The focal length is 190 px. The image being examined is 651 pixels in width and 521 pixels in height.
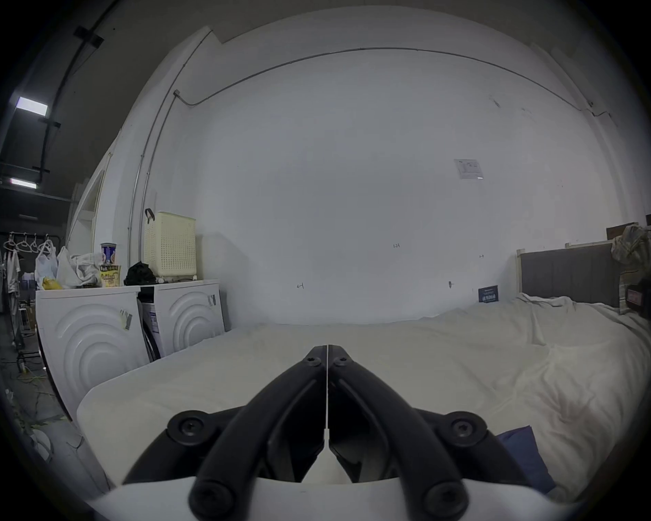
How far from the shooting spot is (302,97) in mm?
1340

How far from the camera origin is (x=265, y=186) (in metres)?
1.361

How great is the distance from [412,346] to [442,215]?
0.879 m

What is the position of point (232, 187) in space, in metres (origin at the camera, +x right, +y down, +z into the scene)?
(-0.771, -0.606, 1.428)

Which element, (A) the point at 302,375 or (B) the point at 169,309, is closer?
(A) the point at 302,375

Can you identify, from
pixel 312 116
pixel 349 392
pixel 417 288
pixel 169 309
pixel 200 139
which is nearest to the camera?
pixel 349 392

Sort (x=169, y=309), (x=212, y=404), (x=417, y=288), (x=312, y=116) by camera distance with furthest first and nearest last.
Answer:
1. (x=312, y=116)
2. (x=417, y=288)
3. (x=169, y=309)
4. (x=212, y=404)

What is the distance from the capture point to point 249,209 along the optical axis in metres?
1.381

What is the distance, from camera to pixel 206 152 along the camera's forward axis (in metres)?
1.528

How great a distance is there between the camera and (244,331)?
105.8 cm

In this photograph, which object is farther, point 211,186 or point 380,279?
point 211,186

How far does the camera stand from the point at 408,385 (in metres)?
0.427

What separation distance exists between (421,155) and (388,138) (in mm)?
267

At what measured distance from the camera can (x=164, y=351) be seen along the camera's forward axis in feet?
2.302

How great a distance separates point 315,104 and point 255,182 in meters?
0.845

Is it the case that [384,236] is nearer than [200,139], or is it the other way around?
[384,236]

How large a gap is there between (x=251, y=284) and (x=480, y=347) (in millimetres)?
1392

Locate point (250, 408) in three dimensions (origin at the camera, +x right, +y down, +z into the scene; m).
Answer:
(-0.026, 0.052, 0.052)

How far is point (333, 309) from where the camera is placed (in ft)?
4.021

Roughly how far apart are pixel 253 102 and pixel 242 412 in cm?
227.1

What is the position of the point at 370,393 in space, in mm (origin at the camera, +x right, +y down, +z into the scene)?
(17, 49, 60)

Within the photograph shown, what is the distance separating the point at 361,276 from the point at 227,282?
3.354ft

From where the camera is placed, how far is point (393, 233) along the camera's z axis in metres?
1.172
